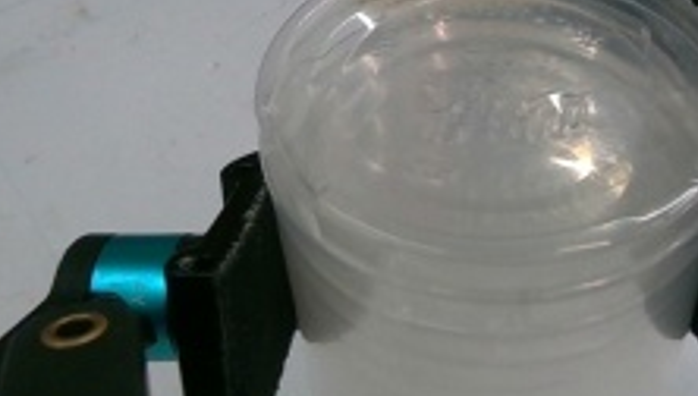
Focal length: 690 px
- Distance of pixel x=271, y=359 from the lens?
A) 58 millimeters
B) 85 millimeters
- B
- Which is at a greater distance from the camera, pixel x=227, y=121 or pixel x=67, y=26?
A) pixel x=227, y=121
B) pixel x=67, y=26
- B
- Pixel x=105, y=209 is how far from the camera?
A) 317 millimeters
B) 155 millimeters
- A
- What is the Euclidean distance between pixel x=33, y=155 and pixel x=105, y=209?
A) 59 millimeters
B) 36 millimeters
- A
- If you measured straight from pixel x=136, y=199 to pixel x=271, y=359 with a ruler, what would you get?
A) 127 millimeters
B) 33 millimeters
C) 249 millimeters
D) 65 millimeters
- C
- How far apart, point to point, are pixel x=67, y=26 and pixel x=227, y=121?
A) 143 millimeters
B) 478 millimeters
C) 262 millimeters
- A
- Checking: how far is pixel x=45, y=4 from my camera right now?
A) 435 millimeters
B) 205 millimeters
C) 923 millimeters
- A
